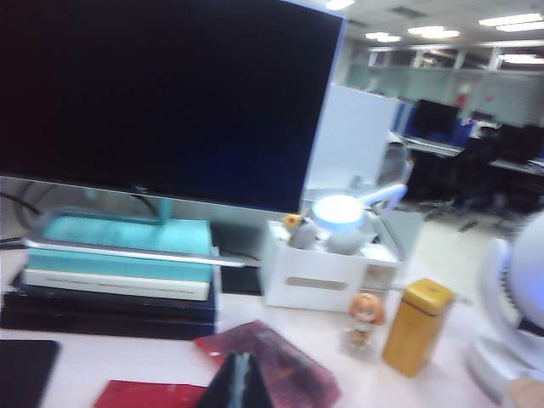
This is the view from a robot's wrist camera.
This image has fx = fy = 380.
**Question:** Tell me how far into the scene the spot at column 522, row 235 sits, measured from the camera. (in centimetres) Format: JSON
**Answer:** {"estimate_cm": 59.1}

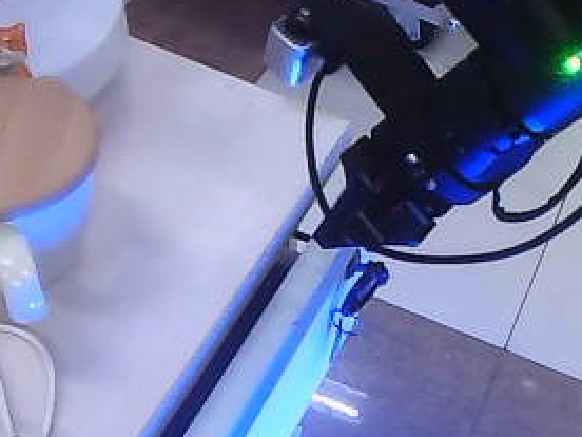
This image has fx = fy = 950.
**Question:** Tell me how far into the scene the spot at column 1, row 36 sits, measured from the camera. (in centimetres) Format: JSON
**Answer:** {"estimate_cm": 51.8}

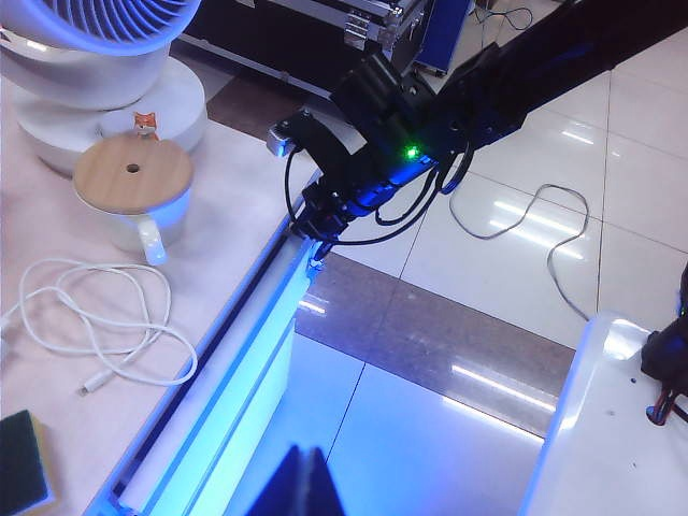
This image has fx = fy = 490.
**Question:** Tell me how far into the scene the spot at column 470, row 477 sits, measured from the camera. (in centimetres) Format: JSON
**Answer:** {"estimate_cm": 115.2}

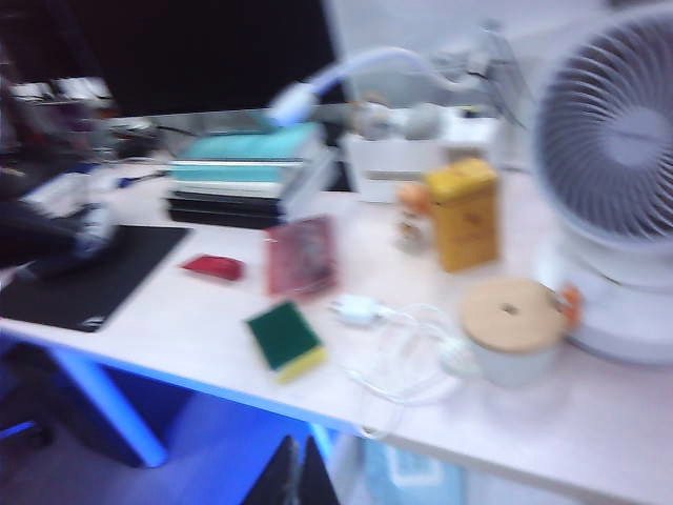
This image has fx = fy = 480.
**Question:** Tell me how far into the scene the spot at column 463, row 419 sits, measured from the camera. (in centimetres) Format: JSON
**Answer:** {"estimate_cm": 49.4}

